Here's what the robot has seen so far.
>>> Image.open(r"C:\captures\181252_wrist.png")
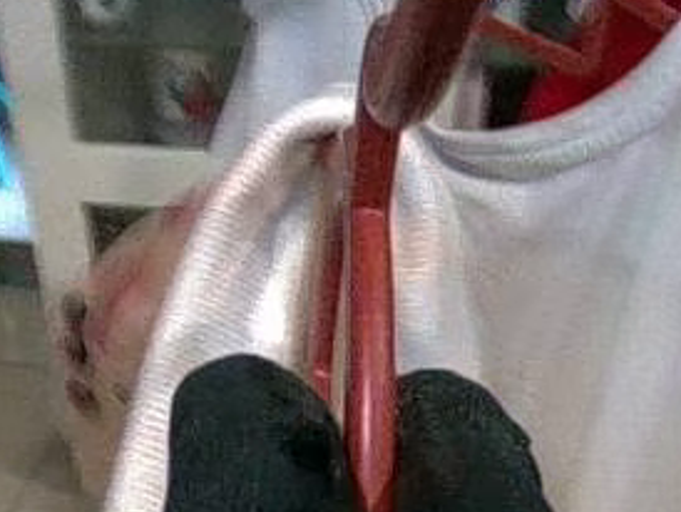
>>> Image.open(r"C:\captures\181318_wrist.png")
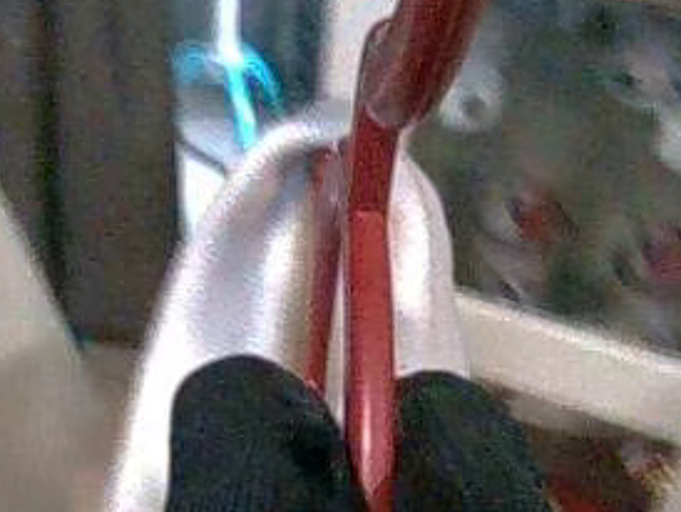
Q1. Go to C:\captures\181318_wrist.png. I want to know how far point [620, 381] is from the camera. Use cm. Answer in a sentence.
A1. The depth is 72.9 cm.

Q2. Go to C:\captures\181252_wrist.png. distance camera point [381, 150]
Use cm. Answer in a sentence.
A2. Its depth is about 10.0 cm.

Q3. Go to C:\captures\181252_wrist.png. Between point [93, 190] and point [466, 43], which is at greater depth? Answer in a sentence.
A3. Point [93, 190], it's more distant.

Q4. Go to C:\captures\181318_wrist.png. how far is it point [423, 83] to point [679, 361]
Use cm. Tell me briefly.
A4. Around 67.2 cm, point to point.

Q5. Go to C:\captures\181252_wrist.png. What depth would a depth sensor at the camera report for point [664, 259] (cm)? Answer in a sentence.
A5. I'd say 32.9 cm.

